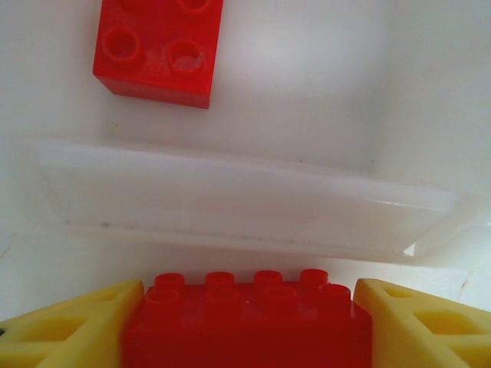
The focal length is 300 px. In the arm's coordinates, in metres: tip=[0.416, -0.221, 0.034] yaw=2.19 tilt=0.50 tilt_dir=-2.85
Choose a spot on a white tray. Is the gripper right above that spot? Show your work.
White tray: pixel (229, 201)
Spot straight below the gripper: (250, 295)
Gap right in the picture ≈ -0.005 m
Gap up in the picture ≈ 0.029 m
Picture right, in the arm's axes = (cos(yaw), sin(yaw)) = (cos(2.19), sin(2.19)) = (-0.580, 0.814)
Picture up, in the arm's axes = (-sin(yaw), cos(yaw)) = (-0.814, -0.580)
Move = gap right × picture right + gap up × picture up = -0.005 × (-0.580, 0.814) + 0.029 × (-0.814, -0.580) = (-0.021, -0.021) m
Goal = tip + move = (0.416, -0.221) + (-0.021, -0.021) = (0.395, -0.242) m
Length of the move = √((-0.021)² + (-0.021)²) = 0.030 m
Lined up (within 0.02 m)? 0.030 ≥ 0.02, so no
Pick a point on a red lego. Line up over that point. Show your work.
Red lego: pixel (245, 333)
Spot straight below the gripper: (250, 295)
Gap right in the picture ≈ -0.005 m
Gap up in the picture ≈ -0.002 m
Picture right, in the arm's axes = (cos(yaw), sin(yaw)) = (cos(2.19), sin(2.19)) = (-0.580, 0.814)
Picture up, in the arm's axes = (-sin(yaw), cos(yaw)) = (-0.814, -0.580)
Move = gap right × picture right + gap up × picture up = -0.005 × (-0.580, 0.814) + (-0.002) × (-0.814, -0.580) = (0.005, -0.003) m
Goal = tip + move = (0.416, -0.221) + (0.005, -0.003) = (0.421, -0.224) m
Length of the move = √(0.005² + (-0.003)²) = 0.006 m
Lined up already (within 0.02 m)? 0.006 < 0.02, so yes
